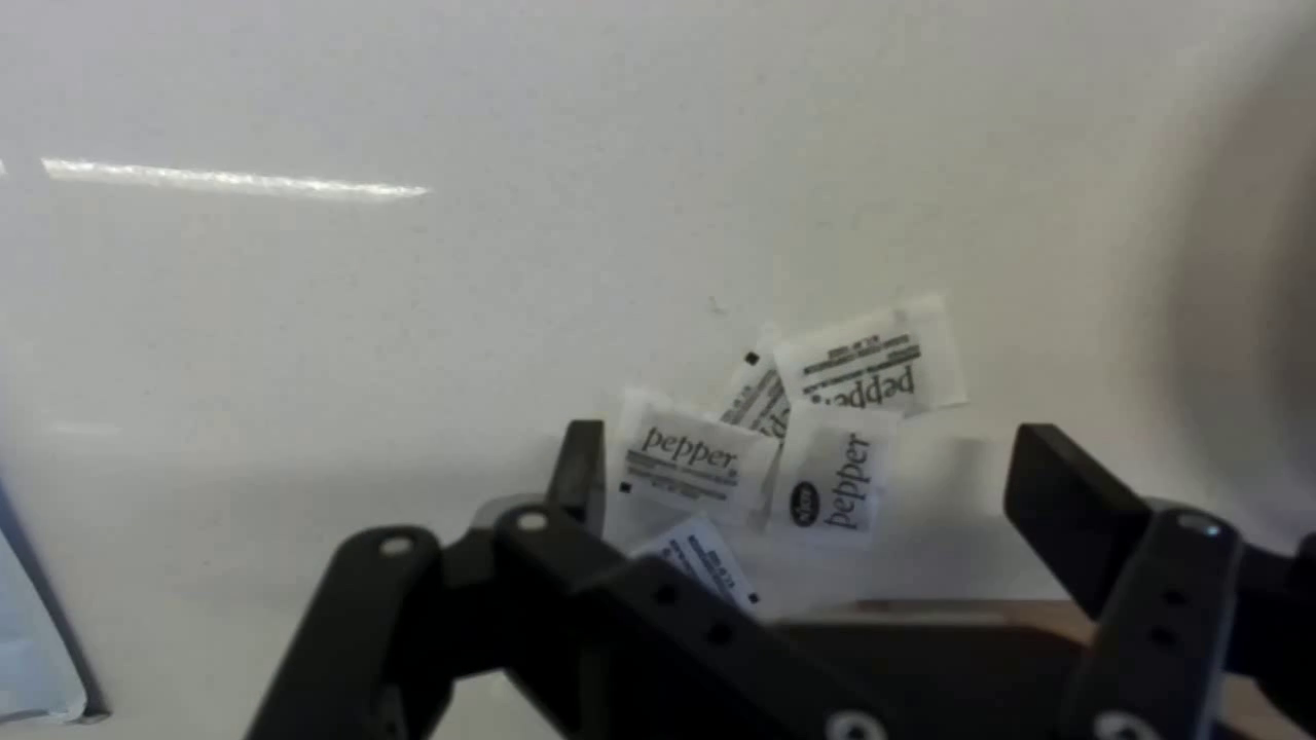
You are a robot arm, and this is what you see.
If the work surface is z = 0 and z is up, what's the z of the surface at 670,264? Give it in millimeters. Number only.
0
